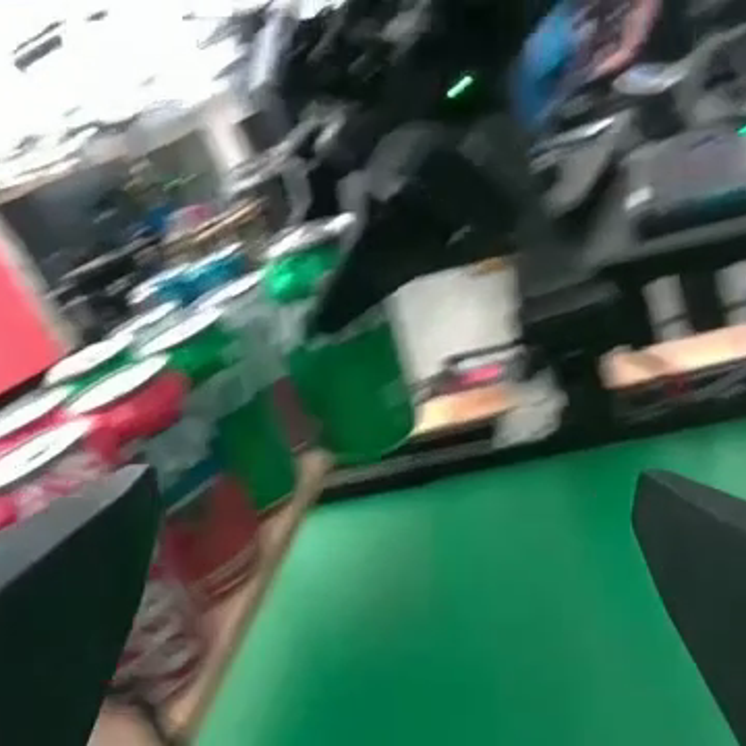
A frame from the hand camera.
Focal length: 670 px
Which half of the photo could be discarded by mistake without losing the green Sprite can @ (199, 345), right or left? right
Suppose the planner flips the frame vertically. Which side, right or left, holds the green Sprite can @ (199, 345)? left
